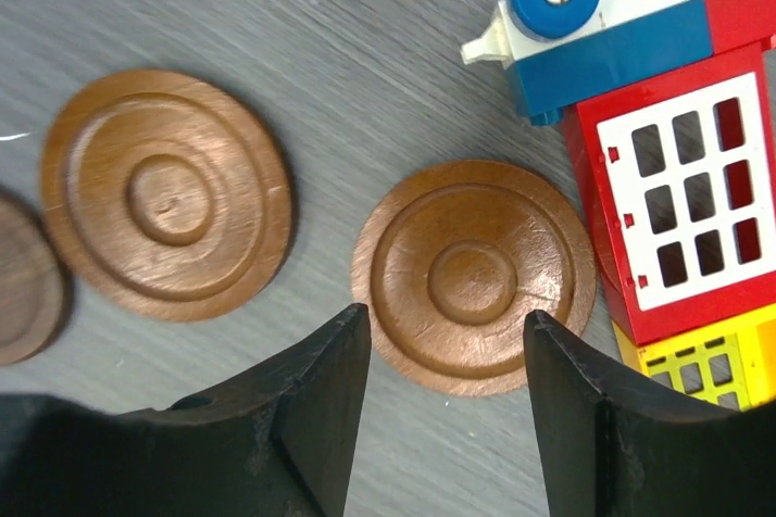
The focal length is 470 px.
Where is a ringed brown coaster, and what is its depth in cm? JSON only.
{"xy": [472, 256], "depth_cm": 21.1}
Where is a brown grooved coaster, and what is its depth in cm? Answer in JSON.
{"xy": [29, 272], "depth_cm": 21.4}
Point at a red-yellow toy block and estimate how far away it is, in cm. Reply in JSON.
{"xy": [743, 351], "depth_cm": 21.9}
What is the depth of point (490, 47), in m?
0.16
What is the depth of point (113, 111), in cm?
19.6
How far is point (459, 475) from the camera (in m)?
0.24
